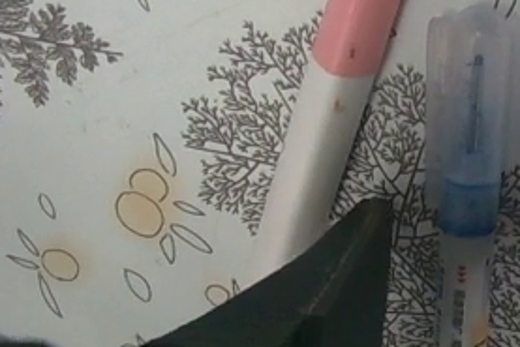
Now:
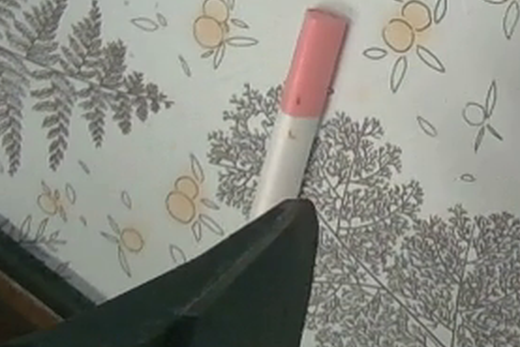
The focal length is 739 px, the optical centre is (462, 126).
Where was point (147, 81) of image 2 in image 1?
[73, 20]
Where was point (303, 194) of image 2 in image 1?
[346, 190]
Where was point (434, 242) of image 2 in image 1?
out of view
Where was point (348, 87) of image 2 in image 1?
[420, 26]
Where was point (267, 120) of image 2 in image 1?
[284, 80]
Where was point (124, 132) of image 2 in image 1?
[38, 101]
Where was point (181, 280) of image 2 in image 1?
on the gripper
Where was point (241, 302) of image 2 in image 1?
on the gripper
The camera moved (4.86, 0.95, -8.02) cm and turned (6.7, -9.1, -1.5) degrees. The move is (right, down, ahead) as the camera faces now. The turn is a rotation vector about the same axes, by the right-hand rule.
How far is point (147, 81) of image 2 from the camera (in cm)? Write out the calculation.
In image 1: (73, 20)
Lens distortion: small
Without the rotation = (73, 20) rotated by (-6.7, 9.1, 1.5) degrees = (217, 103)
Shift in x = 217 - 147 = 70 px
Pixels from centre = 217 - 462 = -245 px
Depth = (focal length · move right - pixels from centre · move ahead) / shift = (739 · 4.86 - (-245) · (-8.02)) / 70 = (3591.54 - 1964.9) / 70 = 1626.64 / 70 = 23.2 cm
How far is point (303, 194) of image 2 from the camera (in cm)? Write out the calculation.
In image 1: (346, 190)
Lens distortion: small
Without the rotation = (346, 190) rotated by (-6.7, 9.1, 1.5) degrees = (461, 276)
Shift in x = 461 - 303 = 158 px
Pixels from centre = 461 - 462 = -1 px
Depth = (focal length · move right - pixels from centre · move ahead) / shift = (739 · 4.86 - (-1) · (-8.02)) / 158 = (3591.54 - 8.02) / 158 = 3583.52 / 158 = 22.7 cm
